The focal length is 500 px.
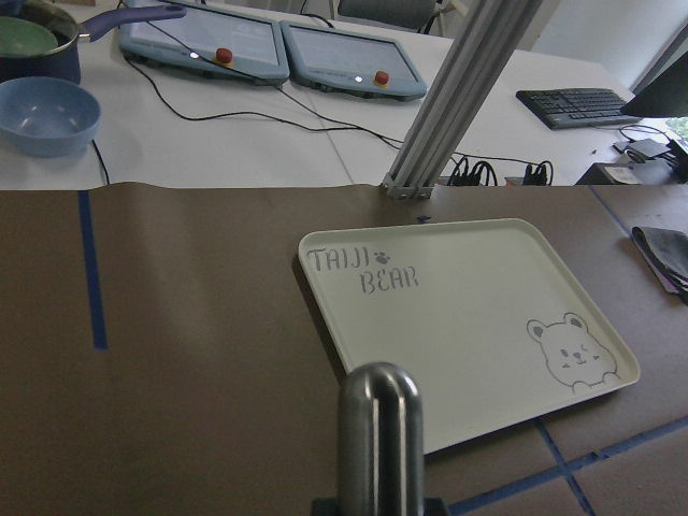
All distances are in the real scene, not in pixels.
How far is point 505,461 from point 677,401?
0.939ft

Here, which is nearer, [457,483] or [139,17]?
[457,483]

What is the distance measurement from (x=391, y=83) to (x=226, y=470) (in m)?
0.888

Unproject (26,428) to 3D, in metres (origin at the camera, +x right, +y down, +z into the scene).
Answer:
(-0.235, 0.124, 0.367)

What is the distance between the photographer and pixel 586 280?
27.91 inches

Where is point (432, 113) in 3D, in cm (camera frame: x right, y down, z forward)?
(10.4, -17.4, 59.0)

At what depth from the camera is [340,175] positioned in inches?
33.04

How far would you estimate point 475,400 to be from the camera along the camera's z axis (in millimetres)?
514

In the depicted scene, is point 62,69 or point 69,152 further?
point 62,69

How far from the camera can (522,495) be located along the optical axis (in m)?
0.464

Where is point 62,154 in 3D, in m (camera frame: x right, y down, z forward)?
(-0.368, -0.139, 0.652)

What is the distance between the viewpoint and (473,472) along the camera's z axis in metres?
0.463

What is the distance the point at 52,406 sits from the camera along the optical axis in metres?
0.382

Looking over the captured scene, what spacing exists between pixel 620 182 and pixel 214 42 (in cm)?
84.5

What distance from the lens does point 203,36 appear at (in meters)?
0.918

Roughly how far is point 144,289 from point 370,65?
801 mm

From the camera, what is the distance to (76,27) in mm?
708

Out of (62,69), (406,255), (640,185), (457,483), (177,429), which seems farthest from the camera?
(640,185)

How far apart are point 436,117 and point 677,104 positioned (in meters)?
0.863

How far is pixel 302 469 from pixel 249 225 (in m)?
0.273

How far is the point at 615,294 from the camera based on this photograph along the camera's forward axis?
2.328ft

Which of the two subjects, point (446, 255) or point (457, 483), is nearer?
point (457, 483)

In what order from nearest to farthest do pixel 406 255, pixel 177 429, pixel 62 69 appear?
1. pixel 177 429
2. pixel 406 255
3. pixel 62 69
